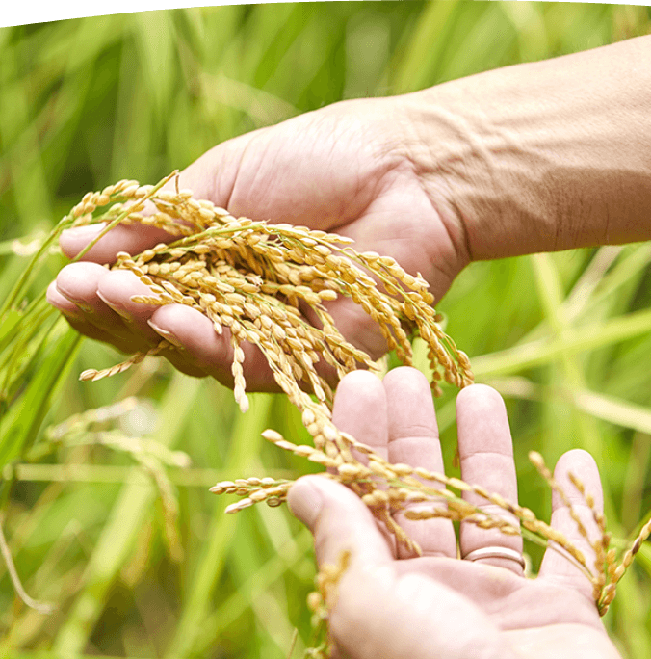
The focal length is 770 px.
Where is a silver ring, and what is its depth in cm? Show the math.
Location: (496, 555)
Endpoints: (466, 554), (523, 556)
Apparent span = √((523 − 466)² + (556 − 554)²) = 57 px
True span ≈ 2.0 cm
Depth = focal length × true span ÷ apparent span = 770 × 2.0 ÷ 57 = 27.0 cm
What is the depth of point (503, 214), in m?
0.383
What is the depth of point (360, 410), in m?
0.259
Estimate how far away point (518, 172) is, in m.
0.380
